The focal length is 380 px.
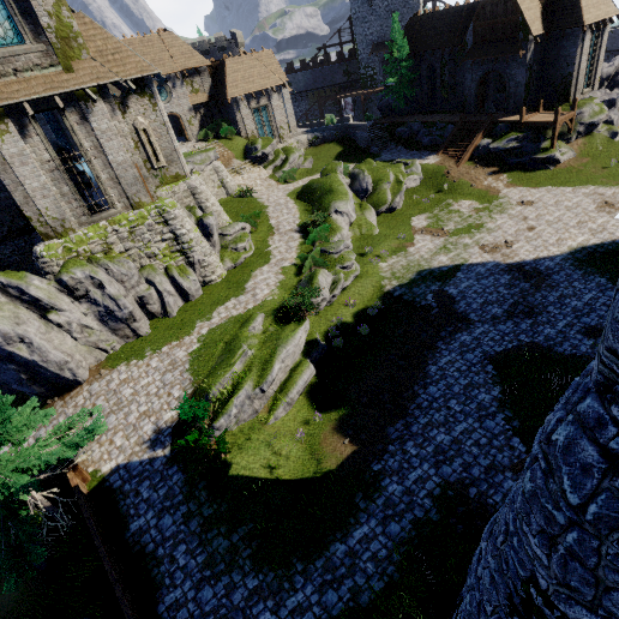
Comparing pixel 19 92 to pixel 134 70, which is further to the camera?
pixel 134 70

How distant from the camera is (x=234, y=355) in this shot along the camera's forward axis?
16993mm

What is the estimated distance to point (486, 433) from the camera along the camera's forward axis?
46.2 ft

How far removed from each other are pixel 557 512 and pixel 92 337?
69.0 feet

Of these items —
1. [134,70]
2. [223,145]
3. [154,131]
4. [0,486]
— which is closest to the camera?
[0,486]

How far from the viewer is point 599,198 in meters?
26.9

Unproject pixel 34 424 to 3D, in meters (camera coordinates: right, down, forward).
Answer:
(-8.80, 3.73, 12.94)

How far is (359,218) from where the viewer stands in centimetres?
3056

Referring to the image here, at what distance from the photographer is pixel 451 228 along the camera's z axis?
2807cm

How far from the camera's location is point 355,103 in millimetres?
65851

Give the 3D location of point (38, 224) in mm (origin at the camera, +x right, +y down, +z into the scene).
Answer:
(-12853, -3982, 19680)

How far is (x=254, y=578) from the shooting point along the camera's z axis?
11876 millimetres

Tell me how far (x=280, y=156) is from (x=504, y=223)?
22.5 meters

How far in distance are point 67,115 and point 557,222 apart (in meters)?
28.9

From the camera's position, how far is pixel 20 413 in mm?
13351

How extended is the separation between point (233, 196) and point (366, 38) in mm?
41959

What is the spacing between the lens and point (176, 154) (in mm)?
25089

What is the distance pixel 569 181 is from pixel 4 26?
119 ft

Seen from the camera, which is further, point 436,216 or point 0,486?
point 436,216

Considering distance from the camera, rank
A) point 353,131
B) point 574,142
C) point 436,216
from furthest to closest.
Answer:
point 353,131
point 574,142
point 436,216

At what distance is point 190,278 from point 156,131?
30.2 feet

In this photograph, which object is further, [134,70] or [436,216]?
[436,216]

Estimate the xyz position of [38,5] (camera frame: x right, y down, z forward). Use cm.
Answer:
(-1088, -1229, 1709)
